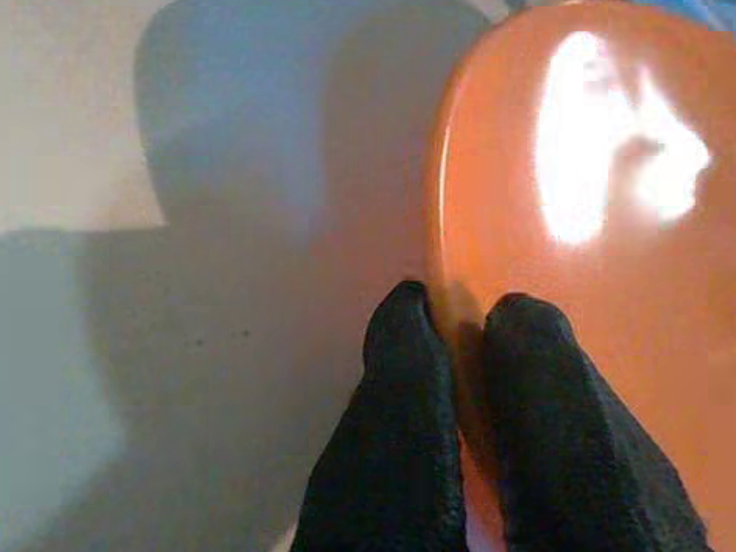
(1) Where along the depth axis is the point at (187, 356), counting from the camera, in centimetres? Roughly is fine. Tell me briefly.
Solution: In this image, the depth of the point at (187, 356) is roughly 10 centimetres.
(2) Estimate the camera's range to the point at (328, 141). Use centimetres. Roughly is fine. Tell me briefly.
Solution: The point at (328, 141) has a depth from the camera of 14 centimetres.
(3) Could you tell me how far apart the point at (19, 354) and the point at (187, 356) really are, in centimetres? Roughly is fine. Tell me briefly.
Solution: The distance of the point at (19, 354) from the point at (187, 356) is about 2 centimetres.
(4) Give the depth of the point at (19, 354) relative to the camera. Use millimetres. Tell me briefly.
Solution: The estimated depth of the point at (19, 354) from the camera is 90 millimetres.
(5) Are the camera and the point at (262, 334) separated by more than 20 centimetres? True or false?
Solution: False
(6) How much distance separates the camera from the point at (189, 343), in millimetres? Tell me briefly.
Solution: The estimated depth of the point at (189, 343) from the camera is 103 millimetres.
